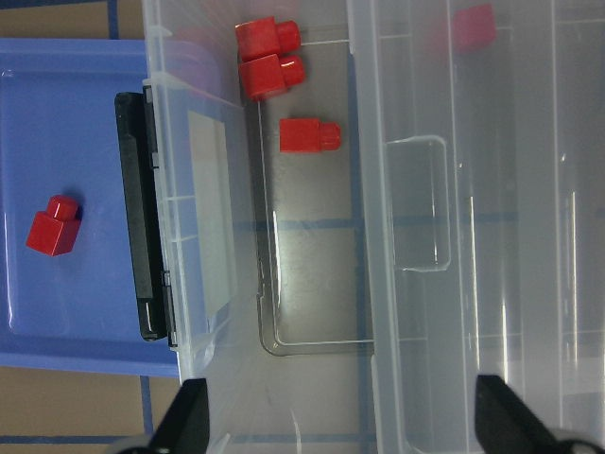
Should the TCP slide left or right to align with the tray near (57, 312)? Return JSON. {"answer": "left"}
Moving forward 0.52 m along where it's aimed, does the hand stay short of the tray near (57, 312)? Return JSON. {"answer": false}
